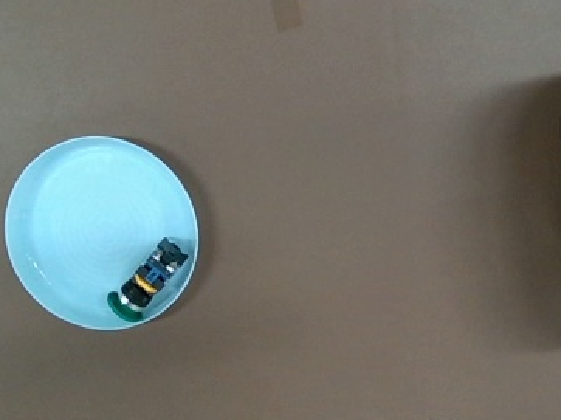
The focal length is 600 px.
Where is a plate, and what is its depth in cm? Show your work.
Location: (78, 217)
Edges: (30, 162), (173, 305)
Size in pixels = √((173 - 30)² + (305 - 162)²) = 202 px
Physical size ≈ 18.8 cm
Depth = focal length × physical size / size in pixels = 600 × 18.8 / 202 = 55.8 cm
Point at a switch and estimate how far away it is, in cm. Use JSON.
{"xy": [144, 278], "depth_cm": 54.4}
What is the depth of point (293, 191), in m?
0.56
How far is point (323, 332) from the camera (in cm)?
58.2
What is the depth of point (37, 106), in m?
0.56
